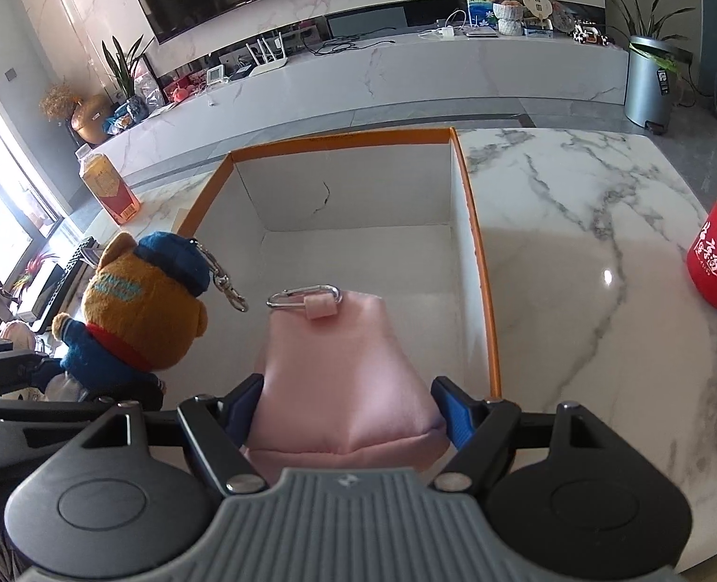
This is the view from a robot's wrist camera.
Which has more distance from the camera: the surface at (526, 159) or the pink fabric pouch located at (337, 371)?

The surface at (526, 159).

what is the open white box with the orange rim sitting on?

a marble-patterned table

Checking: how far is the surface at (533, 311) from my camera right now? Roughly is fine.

Approx. 28 centimetres.

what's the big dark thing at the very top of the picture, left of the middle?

a tv screen

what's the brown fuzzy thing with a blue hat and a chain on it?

a teddy bear keychain

